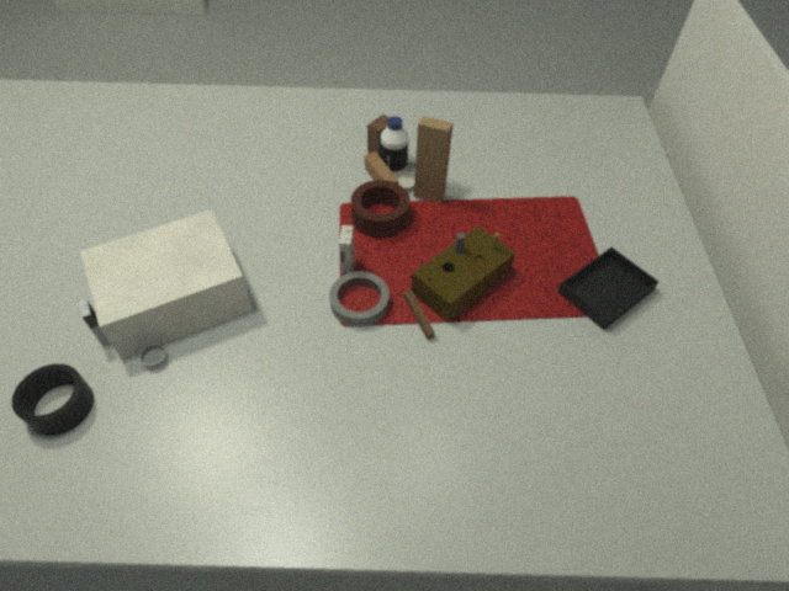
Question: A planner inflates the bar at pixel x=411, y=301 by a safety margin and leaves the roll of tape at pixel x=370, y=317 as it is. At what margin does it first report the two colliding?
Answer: 2.8 cm

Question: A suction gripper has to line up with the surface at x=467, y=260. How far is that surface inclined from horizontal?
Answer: 1 deg

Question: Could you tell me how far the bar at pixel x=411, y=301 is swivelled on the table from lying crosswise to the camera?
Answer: 67 deg

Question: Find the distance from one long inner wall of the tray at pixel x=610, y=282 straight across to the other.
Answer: 9.9 cm

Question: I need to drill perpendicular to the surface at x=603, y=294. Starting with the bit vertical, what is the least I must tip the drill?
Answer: 0 deg

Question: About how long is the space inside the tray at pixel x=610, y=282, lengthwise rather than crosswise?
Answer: 13.3 cm

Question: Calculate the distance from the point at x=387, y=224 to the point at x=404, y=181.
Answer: 16.9 cm

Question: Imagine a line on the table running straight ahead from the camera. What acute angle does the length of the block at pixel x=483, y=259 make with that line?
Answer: 46 deg

